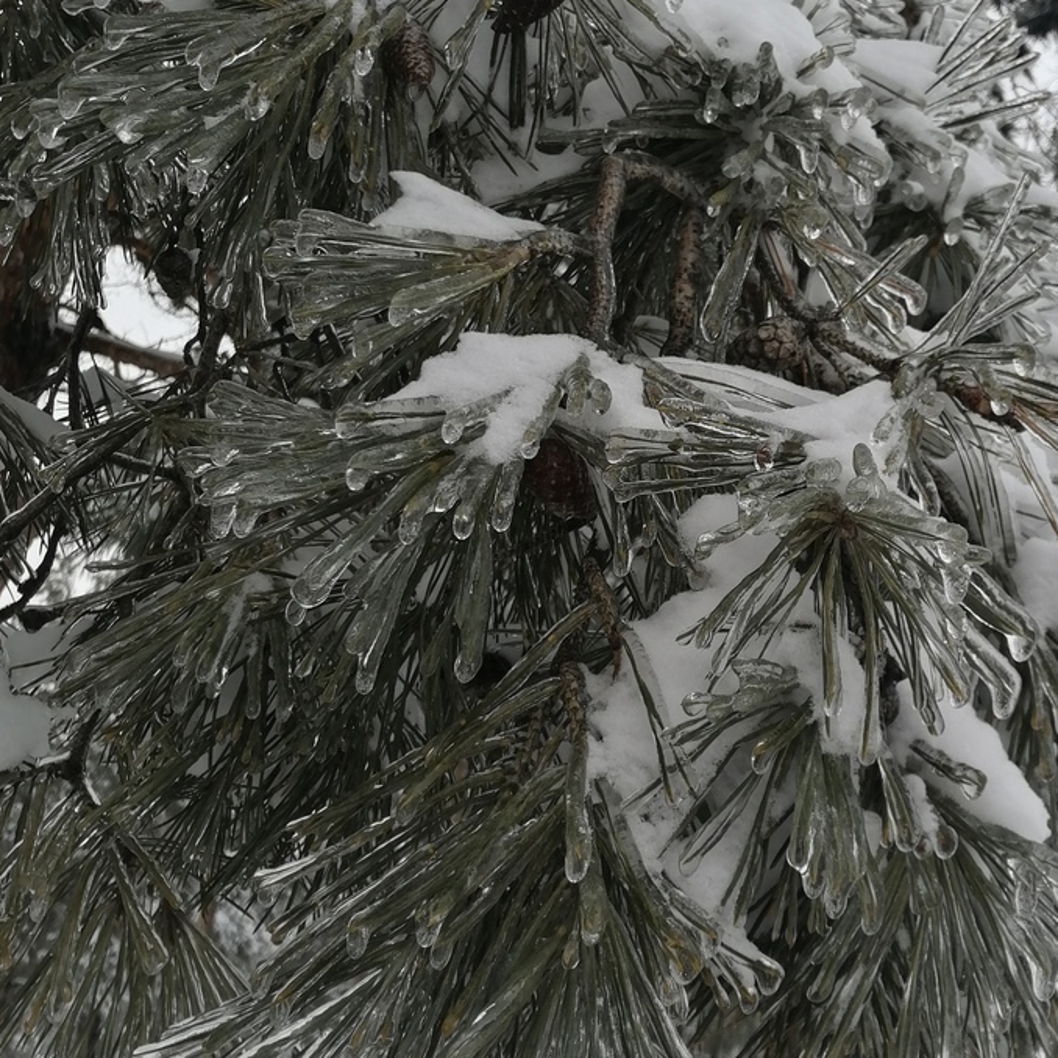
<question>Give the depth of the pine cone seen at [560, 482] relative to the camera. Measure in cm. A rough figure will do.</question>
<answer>61</answer>
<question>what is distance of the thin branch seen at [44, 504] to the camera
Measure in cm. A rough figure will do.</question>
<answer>75</answer>
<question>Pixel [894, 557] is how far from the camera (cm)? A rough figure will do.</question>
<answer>56</answer>
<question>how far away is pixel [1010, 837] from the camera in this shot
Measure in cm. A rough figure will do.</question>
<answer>63</answer>
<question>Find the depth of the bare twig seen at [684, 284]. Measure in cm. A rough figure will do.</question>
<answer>73</answer>
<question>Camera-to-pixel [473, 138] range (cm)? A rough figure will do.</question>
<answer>81</answer>
